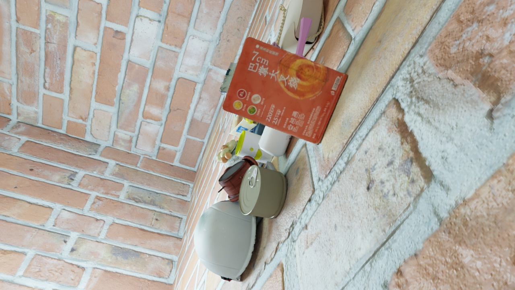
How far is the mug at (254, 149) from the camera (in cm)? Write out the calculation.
Edges: (236, 146), (272, 157)
Physical span ≈ 12.0 cm
Apparent span = sqrt((272 - 236)^2 + (157 - 146)^2) = 38 px
Focal length ≈ 370 px
Depth = focal length * physical span / apparent span = 370 * 12.0 / 38 = 116.8 cm
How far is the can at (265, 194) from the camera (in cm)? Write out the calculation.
Edges: (262, 167), (262, 217)
Physical span ≈ 12.8 cm
Apparent span = 217 - 167 = 50 px
Depth = focal length * physical span / apparent span = 370 * 12.8 / 50 = 94.7 cm
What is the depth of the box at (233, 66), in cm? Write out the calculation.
Edges: (220, 88), (275, 42)
Physical span ≈ 20.7 cm
Apparent span = sqrt((275 - 220)^2 + (88 - 42)^2) = 72 px
Depth = focal length * physical span / apparent span = 370 * 20.7 / 72 = 106.4 cm
